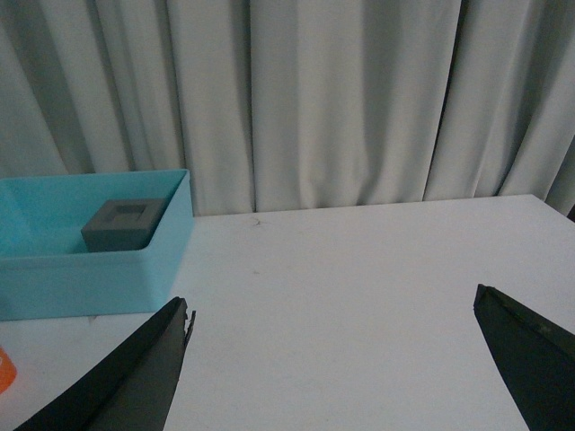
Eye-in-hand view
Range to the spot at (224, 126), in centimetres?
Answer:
Somewhere near 57.5 centimetres.
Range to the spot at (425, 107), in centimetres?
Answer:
Somewhere near 58.1 centimetres.
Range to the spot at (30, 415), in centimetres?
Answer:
Somewhere near 34.9 centimetres.
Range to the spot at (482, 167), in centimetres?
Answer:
Somewhere near 66.4 centimetres.
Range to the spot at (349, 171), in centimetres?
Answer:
Somewhere near 64.8 centimetres.
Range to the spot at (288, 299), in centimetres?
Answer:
Somewhere near 48.0 centimetres.
